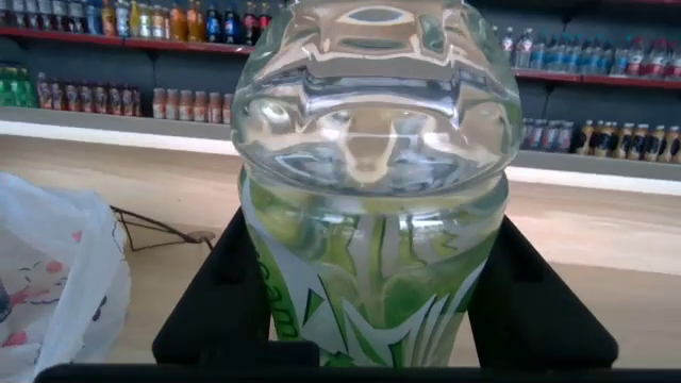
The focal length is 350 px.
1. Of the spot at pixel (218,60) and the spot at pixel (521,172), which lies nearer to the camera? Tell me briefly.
The spot at pixel (521,172), by the look of it.
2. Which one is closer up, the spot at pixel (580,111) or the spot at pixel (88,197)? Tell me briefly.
I'd say the spot at pixel (88,197).
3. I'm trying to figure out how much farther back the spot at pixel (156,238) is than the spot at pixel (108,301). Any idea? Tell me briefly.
About 8.2 inches.
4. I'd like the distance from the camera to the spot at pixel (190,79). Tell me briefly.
Roughly 73.3 inches.
